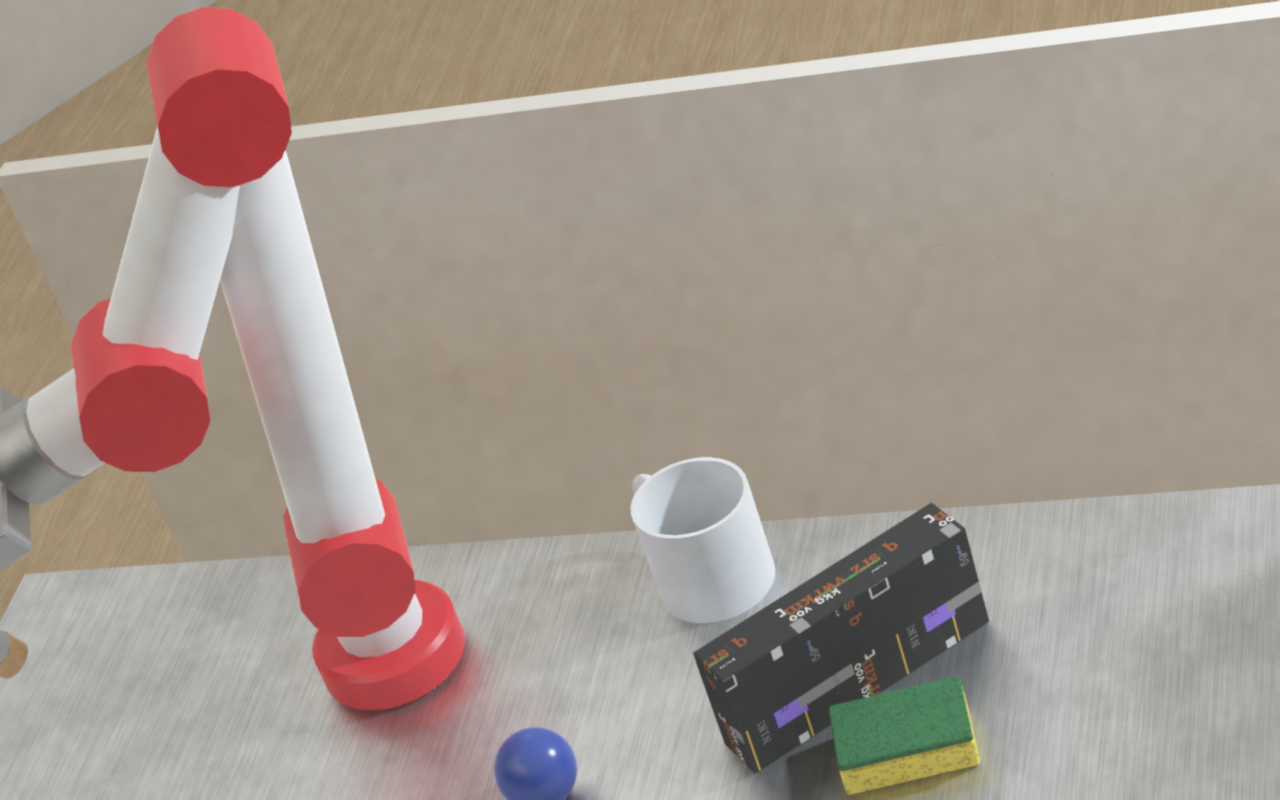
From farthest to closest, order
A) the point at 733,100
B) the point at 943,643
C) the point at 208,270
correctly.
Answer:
1. the point at 733,100
2. the point at 943,643
3. the point at 208,270

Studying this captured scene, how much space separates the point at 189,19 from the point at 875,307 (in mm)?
660

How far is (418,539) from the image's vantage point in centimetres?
243.4

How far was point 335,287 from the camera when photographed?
226.3 centimetres

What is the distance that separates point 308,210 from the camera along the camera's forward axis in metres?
2.21

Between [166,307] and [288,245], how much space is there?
92 millimetres

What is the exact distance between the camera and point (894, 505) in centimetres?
229.6

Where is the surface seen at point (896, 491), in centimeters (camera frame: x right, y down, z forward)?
(21.5, 7.7, 228.6)

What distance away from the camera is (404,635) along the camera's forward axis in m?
1.97

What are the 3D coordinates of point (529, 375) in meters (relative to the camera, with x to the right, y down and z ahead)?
(-0.093, -0.021, 2.283)

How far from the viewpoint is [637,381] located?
2264 mm

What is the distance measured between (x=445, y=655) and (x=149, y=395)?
348 mm

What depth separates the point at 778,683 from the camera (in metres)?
1.80

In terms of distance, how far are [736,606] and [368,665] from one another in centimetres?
26.9

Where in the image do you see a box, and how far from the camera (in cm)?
(842, 636), 181.2 cm

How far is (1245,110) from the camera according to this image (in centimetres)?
198.2

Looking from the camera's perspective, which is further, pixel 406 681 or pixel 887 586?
pixel 406 681

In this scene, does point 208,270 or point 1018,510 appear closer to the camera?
point 208,270

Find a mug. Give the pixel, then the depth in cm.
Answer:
[712, 556], 191.9 cm
